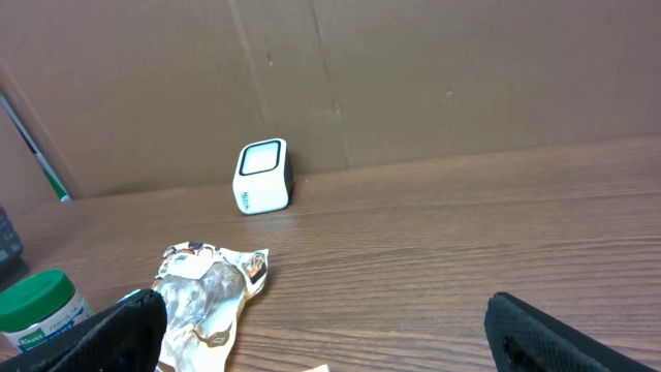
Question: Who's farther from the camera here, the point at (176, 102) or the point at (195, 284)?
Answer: the point at (176, 102)

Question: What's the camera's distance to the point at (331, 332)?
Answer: 12.4 in

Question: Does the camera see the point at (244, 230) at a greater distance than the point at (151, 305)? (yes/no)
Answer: yes

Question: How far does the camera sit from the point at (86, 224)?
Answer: 28.0 in

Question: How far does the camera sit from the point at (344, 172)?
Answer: 25.3 in

